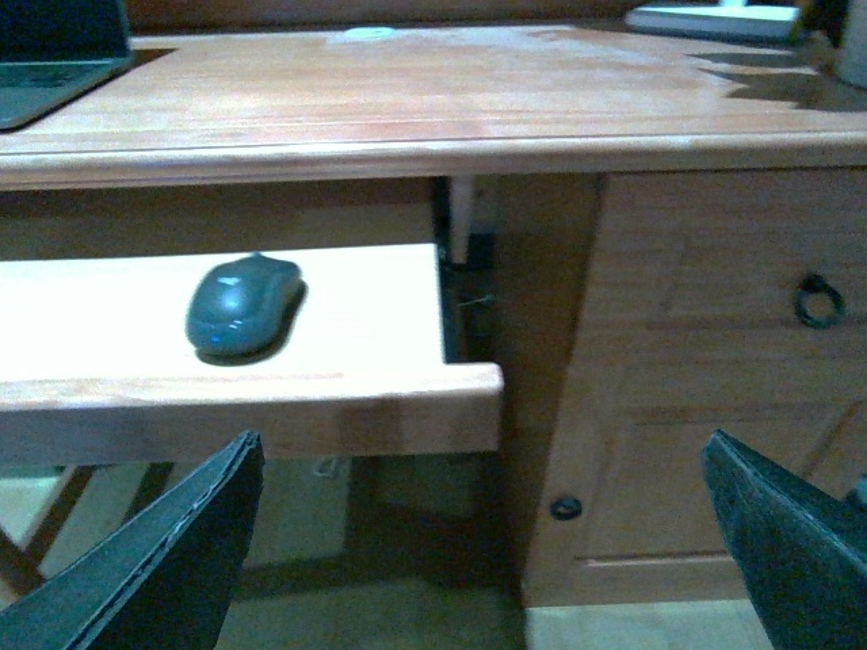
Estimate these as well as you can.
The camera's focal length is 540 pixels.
camera range to the mouse ... 29.7 centimeters.
the mouse width estimate ... 5.4 centimeters.
the pull-out shelf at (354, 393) / the mouse at (245, 305) distance ... 9.0 centimeters.
